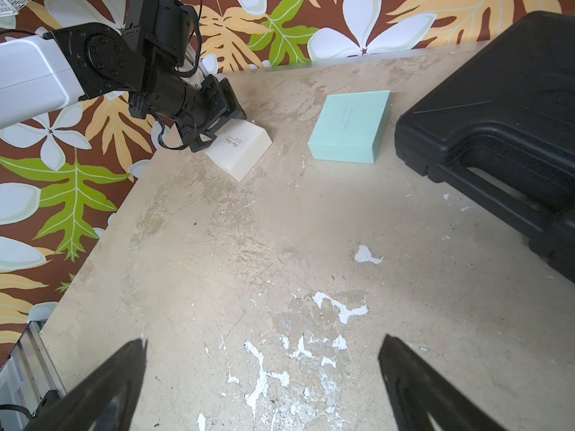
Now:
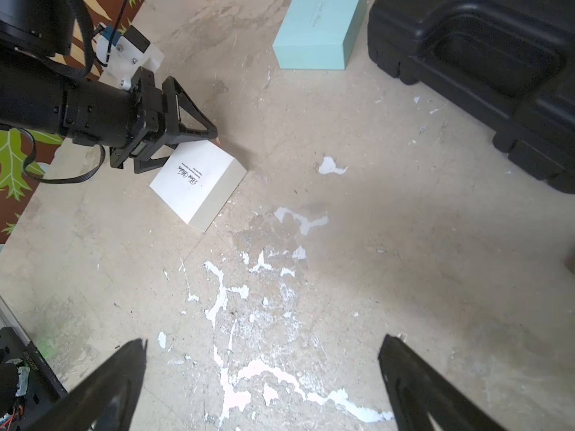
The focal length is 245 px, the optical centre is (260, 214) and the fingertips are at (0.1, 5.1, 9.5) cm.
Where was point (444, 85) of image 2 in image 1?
[474, 193]
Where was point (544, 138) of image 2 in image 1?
out of view
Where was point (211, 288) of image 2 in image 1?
[251, 370]
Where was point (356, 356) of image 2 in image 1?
out of view
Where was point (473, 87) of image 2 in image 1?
[501, 198]
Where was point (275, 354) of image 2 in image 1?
out of view
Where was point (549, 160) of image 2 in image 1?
out of view
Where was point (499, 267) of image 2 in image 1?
[556, 382]
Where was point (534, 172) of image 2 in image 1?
out of view
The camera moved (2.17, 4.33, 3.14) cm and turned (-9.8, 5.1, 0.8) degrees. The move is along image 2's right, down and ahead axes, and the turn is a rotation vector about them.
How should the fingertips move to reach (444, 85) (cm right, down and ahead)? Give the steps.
Match in image 1: (474, 193)
Lens distortion: small, but non-square pixels can throw off triangulation
Depth by eye ≈ 21.8 cm
Right of the camera ≈ 16.5 cm
Down from the camera ≈ -10.8 cm
From the fingertips = (right, down, depth) - fingertips = (16.5, -10.8, 21.8) - (0.1, 5.1, 9.5) = (16.4, -15.9, 12.3) cm
Between the fingers? no
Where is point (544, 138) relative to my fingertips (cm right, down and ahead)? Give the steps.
Match in image 1: out of view, so can't triangulate
Depth by eye ≈ 17.3 cm
Right of the camera ≈ 20.1 cm
Down from the camera ≈ -5.1 cm
From the fingertips = (right, down, depth) - fingertips = (20.1, -5.1, 17.3) - (0.1, 5.1, 9.5) = (20.0, -10.2, 7.8) cm
Between the fingers? no
